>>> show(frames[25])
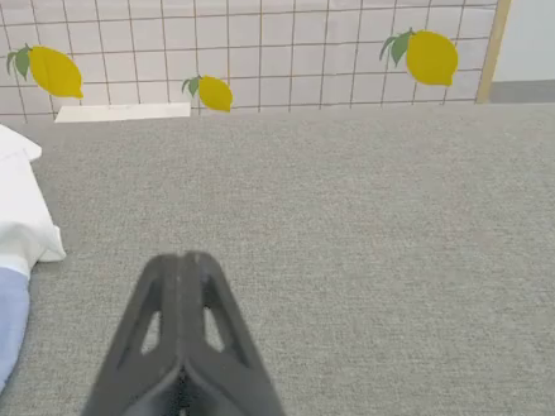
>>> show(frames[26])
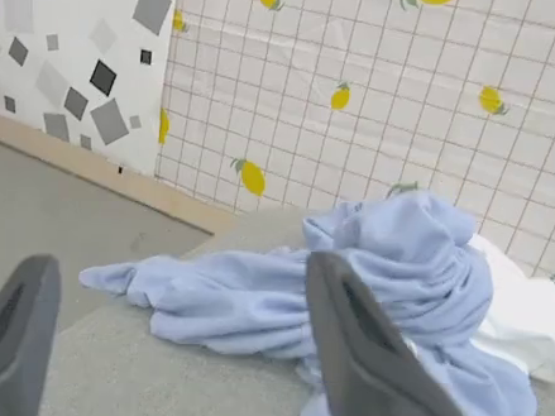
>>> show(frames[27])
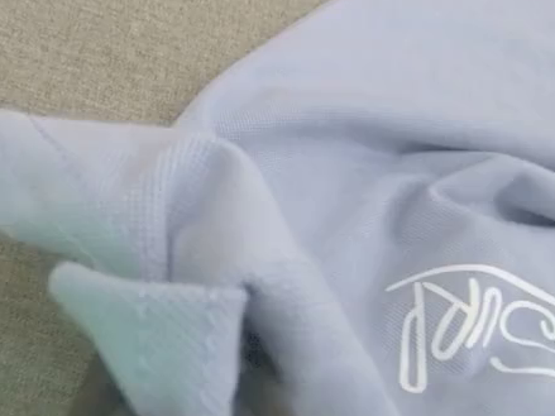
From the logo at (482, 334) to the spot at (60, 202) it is 125 mm.
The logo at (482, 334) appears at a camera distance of 176 mm.
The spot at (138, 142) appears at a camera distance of 100 mm.
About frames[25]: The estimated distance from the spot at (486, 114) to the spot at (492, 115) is 6 mm.
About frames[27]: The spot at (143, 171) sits 97 mm from the camera.
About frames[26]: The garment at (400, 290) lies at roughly 368 mm from the camera.
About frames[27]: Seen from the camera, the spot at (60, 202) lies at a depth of 96 mm.
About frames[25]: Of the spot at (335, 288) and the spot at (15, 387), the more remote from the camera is the spot at (335, 288).
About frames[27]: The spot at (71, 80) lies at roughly 186 mm from the camera.
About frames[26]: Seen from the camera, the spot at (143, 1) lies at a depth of 1209 mm.
